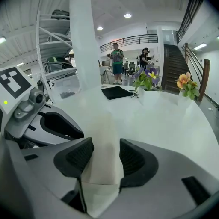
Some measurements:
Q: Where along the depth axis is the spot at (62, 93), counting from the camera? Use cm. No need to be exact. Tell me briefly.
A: Roughly 92 centimetres.
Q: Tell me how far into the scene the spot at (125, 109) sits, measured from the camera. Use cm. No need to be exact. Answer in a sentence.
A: It's 25 centimetres away.
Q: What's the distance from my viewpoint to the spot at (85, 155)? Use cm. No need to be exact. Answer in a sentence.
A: I'd estimate 8 centimetres.
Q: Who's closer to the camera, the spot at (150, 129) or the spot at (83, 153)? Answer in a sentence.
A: The spot at (83, 153) is nearer the lens.
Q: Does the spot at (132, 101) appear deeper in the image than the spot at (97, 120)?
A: Yes.
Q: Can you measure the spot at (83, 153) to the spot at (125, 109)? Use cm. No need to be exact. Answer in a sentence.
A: The distance is about 21 centimetres.
